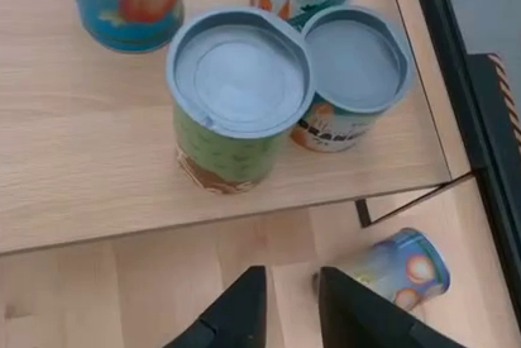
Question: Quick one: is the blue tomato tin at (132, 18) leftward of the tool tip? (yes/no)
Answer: Yes

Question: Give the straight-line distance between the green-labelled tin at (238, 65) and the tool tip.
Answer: 11.0 centimetres

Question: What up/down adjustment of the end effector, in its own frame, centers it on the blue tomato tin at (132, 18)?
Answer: Up 7.9 centimetres

